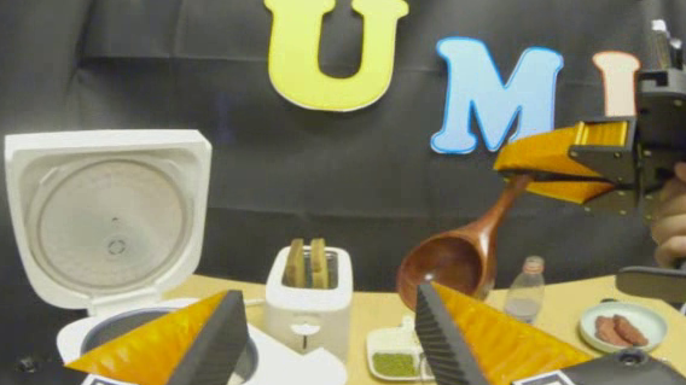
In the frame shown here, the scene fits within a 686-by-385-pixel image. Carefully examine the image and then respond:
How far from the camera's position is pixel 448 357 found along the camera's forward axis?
10.9cm

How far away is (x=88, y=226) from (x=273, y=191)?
0.587m

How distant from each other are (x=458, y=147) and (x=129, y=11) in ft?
3.183

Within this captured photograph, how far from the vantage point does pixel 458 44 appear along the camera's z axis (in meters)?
0.877

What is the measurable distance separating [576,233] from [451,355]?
105.6 centimetres

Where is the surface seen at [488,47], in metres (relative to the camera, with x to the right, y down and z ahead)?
(0.384, -0.410, 0.879)

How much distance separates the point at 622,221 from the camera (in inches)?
37.05

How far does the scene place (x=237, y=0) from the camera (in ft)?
2.727

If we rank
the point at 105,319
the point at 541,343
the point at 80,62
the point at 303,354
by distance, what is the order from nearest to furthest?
the point at 541,343 < the point at 105,319 < the point at 303,354 < the point at 80,62

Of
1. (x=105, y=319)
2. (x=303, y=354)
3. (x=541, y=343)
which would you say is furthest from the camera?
(x=303, y=354)

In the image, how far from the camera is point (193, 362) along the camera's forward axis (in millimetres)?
99

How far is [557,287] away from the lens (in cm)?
91.8

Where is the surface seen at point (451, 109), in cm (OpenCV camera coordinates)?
(27.4, -23.0, 91.8)

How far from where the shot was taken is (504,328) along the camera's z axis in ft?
0.376

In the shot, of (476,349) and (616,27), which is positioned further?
(616,27)

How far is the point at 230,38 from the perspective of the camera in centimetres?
85.3

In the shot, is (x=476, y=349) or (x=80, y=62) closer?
(x=476, y=349)

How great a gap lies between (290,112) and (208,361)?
85.3cm

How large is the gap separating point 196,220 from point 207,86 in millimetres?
517

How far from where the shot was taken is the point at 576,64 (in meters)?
0.885

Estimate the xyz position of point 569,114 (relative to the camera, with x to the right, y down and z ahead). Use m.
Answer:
(0.633, -0.218, 0.918)

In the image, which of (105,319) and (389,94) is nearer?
(105,319)

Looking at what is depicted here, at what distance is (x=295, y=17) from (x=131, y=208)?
0.685 m
